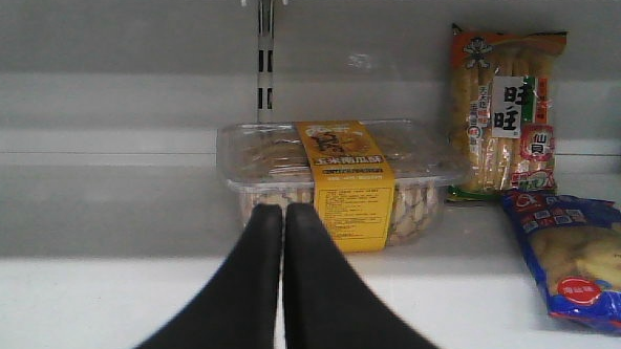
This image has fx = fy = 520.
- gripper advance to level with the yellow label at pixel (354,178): 0.306 metres
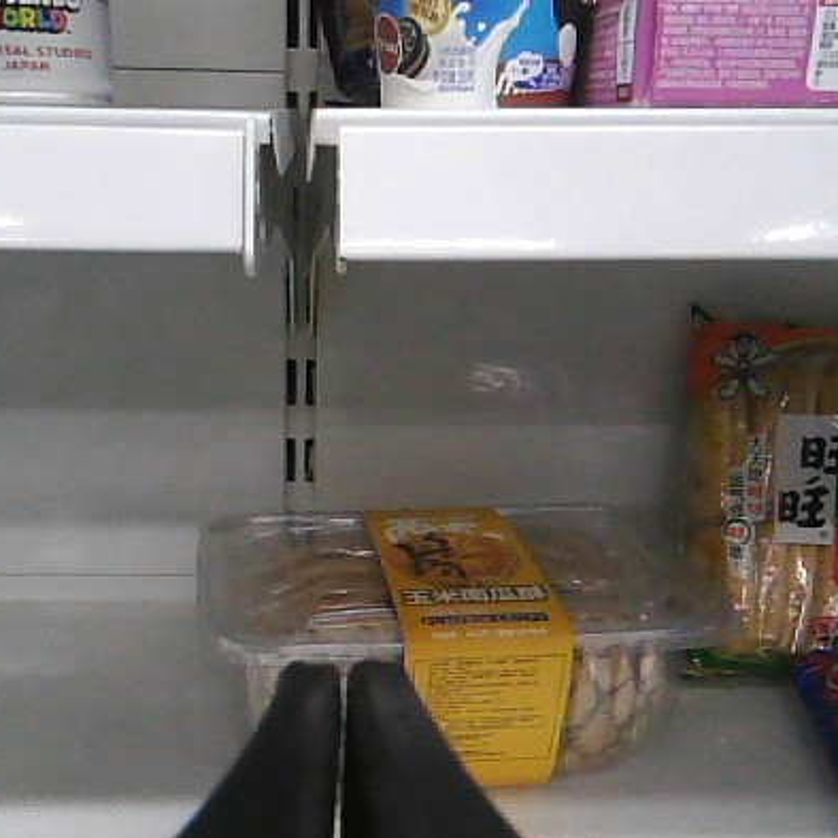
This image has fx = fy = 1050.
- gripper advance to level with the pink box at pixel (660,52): 0.227 metres
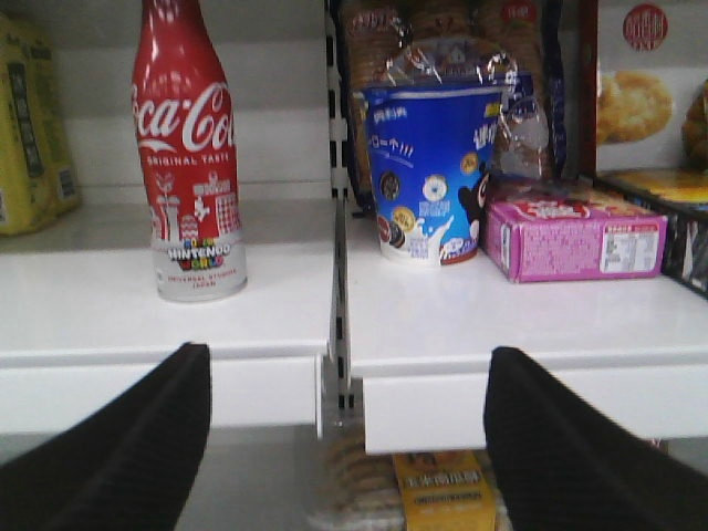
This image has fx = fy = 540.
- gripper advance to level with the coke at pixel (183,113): 0.187 metres
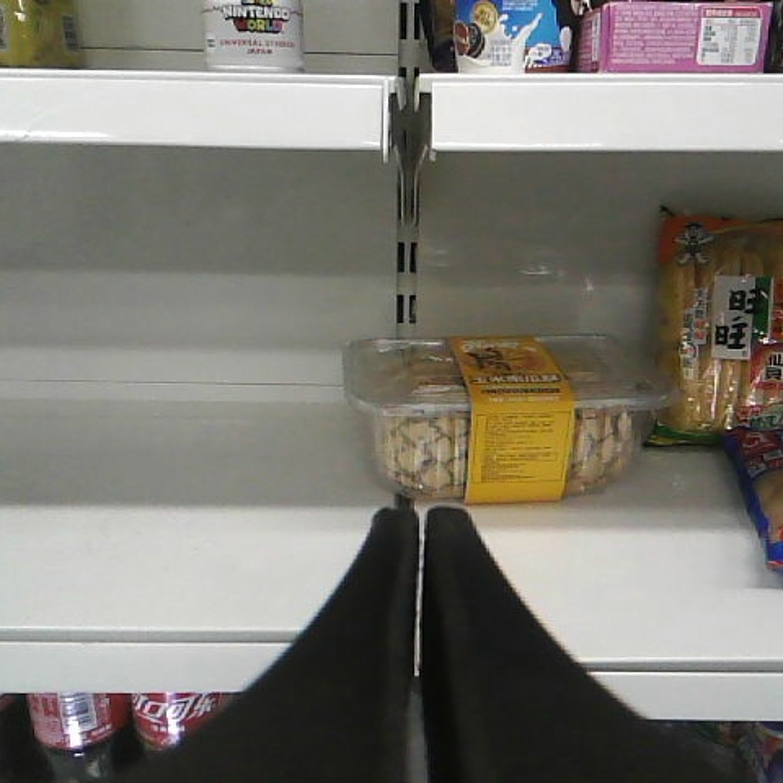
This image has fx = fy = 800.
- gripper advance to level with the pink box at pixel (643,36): 0.343 metres
